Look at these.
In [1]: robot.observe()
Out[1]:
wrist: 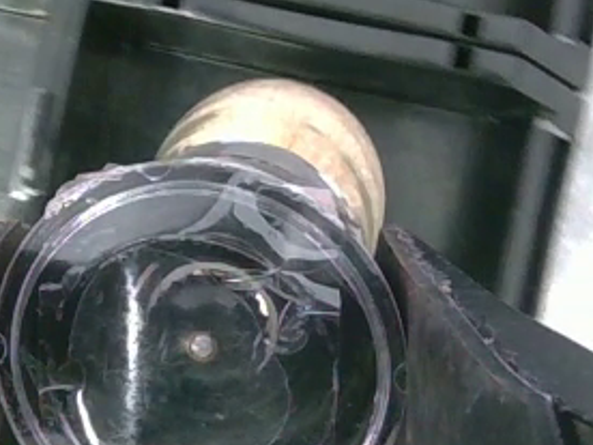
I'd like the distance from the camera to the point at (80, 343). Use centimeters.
Roughly 13.0 cm.

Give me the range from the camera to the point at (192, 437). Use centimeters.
Its depth is about 13.3 cm.

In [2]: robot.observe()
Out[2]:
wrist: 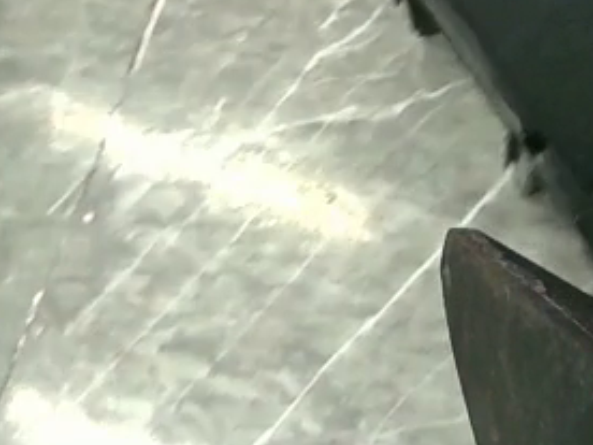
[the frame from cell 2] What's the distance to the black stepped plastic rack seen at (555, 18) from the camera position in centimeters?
Roughly 39.5 cm.

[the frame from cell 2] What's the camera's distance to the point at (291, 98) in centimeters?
Roughly 41.8 cm from the viewpoint.

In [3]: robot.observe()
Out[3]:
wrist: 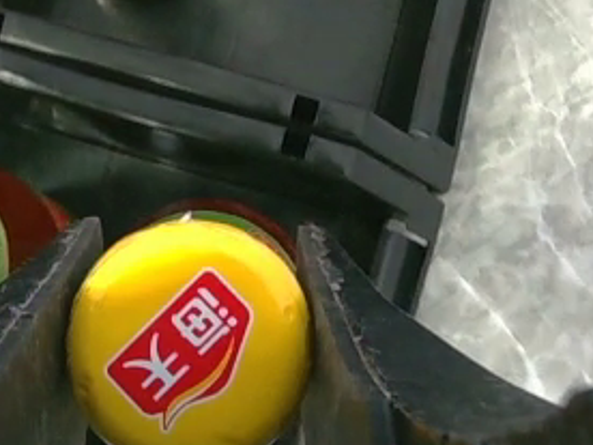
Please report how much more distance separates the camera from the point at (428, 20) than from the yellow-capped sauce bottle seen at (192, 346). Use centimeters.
About 16.8 cm further away.

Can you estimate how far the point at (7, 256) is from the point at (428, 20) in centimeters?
About 16.1 cm apart.

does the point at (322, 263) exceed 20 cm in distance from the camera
no

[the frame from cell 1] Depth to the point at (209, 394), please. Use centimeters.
13.1 cm, roughly.

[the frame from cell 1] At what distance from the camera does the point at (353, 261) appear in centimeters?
Somewhere near 12.7 cm.

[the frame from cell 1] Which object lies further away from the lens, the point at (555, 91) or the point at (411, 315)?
Farther: the point at (555, 91)

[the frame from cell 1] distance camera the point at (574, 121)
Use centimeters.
Maybe 29.7 cm.

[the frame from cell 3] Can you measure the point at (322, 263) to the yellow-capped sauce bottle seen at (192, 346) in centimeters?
Estimated: 2.4 cm.

